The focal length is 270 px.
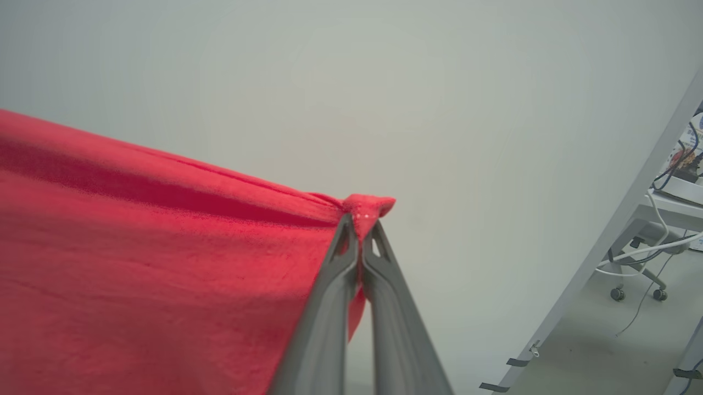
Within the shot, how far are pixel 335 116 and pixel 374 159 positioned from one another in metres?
0.088

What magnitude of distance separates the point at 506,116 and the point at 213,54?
0.420m

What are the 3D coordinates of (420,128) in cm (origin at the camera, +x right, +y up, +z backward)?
(9.9, 9.7, -38.5)

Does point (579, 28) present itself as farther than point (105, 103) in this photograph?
No

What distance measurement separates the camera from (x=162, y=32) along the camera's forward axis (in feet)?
1.243

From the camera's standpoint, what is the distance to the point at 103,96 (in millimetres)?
418

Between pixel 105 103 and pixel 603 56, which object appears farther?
pixel 105 103

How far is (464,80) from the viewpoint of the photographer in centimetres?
35.4

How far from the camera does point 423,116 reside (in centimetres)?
37.8

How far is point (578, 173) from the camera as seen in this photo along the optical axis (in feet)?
1.237

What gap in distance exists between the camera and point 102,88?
0.414 metres

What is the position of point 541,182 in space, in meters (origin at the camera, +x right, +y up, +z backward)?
(0.283, 0.020, -0.396)

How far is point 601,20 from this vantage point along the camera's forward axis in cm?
31.6

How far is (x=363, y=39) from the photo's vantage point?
352mm

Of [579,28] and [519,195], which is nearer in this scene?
[579,28]

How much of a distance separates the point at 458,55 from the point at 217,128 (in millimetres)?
365

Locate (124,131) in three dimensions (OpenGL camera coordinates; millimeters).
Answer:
(-380, 109, -437)

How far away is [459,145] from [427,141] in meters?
0.046

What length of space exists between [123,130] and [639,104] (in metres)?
0.766

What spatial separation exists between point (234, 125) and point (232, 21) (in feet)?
0.471

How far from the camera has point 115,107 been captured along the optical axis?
1.389ft
